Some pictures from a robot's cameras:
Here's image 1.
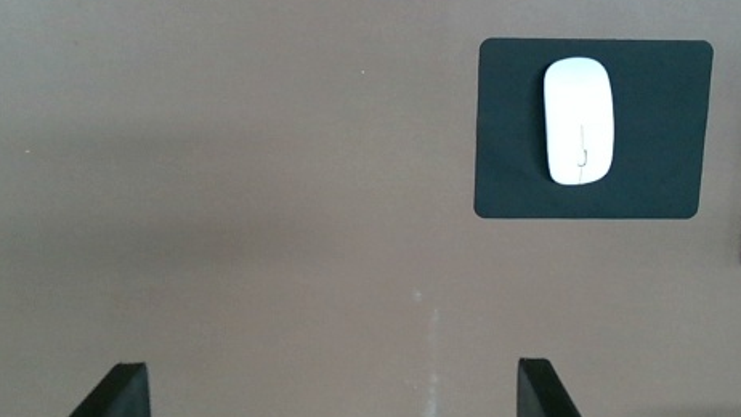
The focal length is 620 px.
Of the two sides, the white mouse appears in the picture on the right.
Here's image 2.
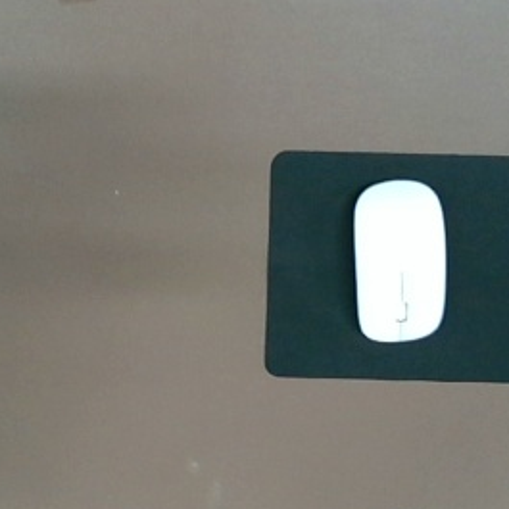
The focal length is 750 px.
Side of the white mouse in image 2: right.
